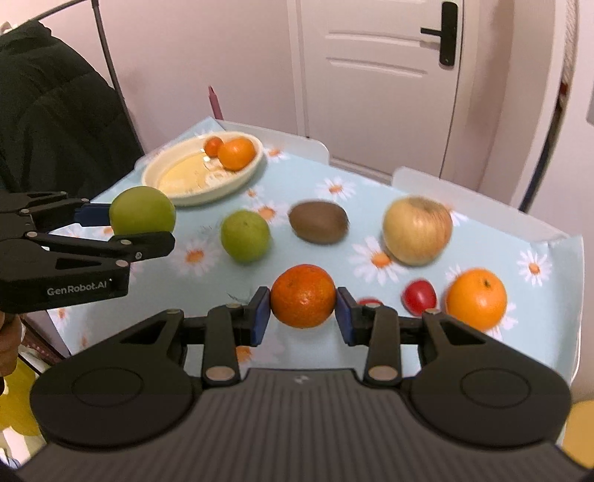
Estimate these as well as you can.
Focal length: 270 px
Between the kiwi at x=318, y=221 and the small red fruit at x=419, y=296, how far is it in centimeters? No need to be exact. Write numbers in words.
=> thirteen centimetres
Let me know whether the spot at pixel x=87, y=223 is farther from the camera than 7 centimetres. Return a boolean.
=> true
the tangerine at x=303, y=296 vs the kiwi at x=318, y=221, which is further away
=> the kiwi
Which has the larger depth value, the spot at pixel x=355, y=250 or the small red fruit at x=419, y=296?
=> the spot at pixel x=355, y=250
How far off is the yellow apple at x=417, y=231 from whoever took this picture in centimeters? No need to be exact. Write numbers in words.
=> twenty-three centimetres
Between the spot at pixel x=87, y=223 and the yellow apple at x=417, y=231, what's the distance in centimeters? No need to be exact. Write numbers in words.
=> twenty-eight centimetres
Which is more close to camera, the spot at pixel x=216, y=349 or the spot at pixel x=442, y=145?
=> the spot at pixel x=216, y=349
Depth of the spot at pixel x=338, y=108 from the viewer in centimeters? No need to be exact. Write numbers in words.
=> one hundred twenty-eight centimetres
